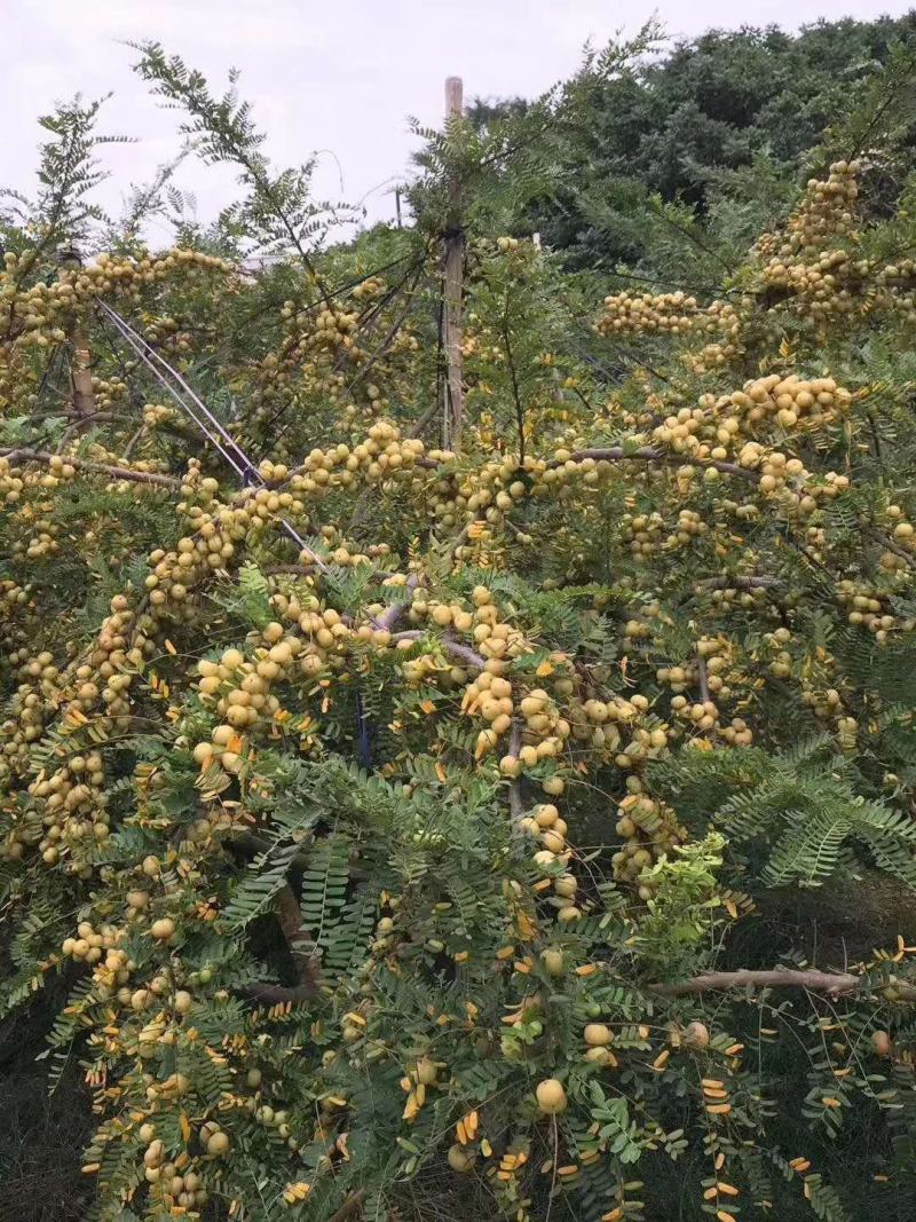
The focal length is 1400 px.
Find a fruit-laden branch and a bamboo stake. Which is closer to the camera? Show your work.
Fruit-laden branch: at (653, 456), depth ≈ 157.6 cm
Bamboo stake: at (453, 286), depth ≈ 199.7 cm
Compare the depths: 157.6 < 199.7
Closer to the camera: fruit-laden branch
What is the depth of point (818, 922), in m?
2.085
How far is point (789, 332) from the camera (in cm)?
217.4
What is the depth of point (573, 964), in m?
1.169
